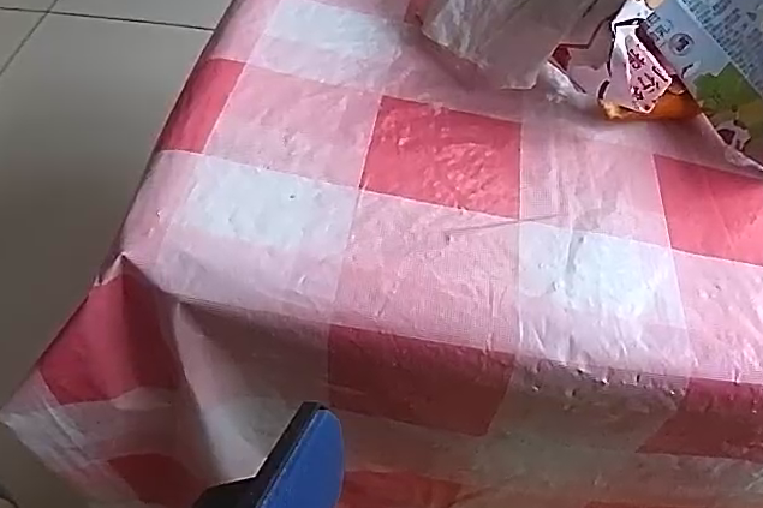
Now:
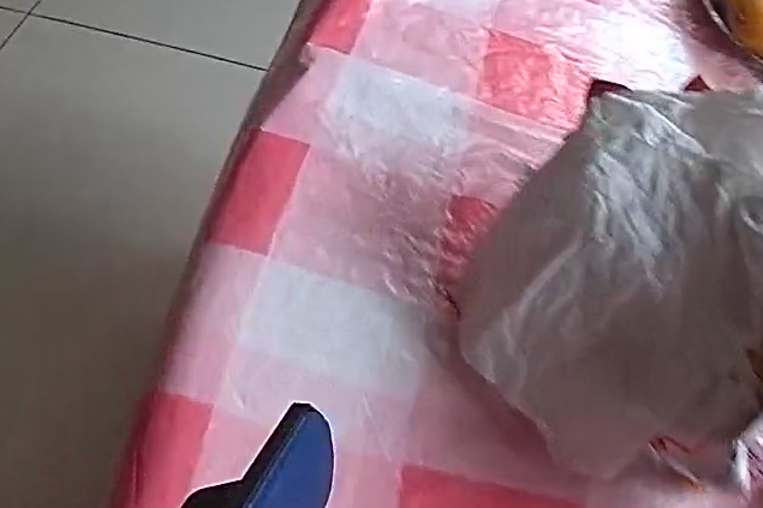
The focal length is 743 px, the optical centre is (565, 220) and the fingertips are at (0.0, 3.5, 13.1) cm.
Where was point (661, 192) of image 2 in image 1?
out of view
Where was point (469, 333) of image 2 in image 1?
[427, 18]
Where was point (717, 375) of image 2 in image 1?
out of view
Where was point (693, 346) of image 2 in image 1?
out of view
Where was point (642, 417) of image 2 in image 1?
[549, 33]
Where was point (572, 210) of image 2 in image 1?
out of view
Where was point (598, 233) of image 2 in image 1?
out of view
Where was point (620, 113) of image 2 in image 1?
out of view
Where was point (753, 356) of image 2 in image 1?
out of view
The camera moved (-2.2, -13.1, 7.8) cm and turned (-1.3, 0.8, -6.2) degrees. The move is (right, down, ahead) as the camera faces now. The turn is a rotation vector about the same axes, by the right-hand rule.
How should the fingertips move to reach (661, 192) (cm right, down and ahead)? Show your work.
Same point in image 1: out of view, so can't triangulate
Depth ≈ 21.2 cm
Right of the camera = (x − centre x) × depth / focal length = (661 − 565) × 21.2 / 743 = 2.7 cm
Down from the camera = (y − centre y) × depth / focal length = (192 − 220) × 21.2 / 743 = -0.8 cm
Offset = (right, down, depth) − fingertips = (2.7, -0.8, 21.2) − (0.0, 3.5, 13.1) = (2.7, -4.3, 8.1) cm
Would closing now pinch that exact spot? no
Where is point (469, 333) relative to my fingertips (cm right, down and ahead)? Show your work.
Same point in image 1: (427, 18)
Lens distortion: small
Corrected for the turn = (427, 18) rotated by (1.3, -0.8, 6.2) degrees = (439, -15)
Parallax in y = -15 − 333 = -348 px
Pixels from centre = -15 − 220 = -235 px
Depth = (focal length × move down − pixels from centre × move ahead) / parallax = (743 × (-13.1) − (-235) × 7.8) / (-348) = (-9733.3 − (-1833)) / (-348) = -7900.3 / (-348) = 22.7 cm
Right of the camera = (x − centre x) × depth / focal length = (469 − 565) × 22.7 / 743 = -2.9 cm
Down from the camera = (y − centre y) × depth / focal length = (333 − 220) × 22.7 / 743 = 3.5 cm
Offset = (right, down, depth) − fingertips = (-2.9, 3.5, 22.7) − (0.0, 3.5, 13.1) = (-2.9, 0.0, 9.6) cm
Would closing now pinch that exact spot? no
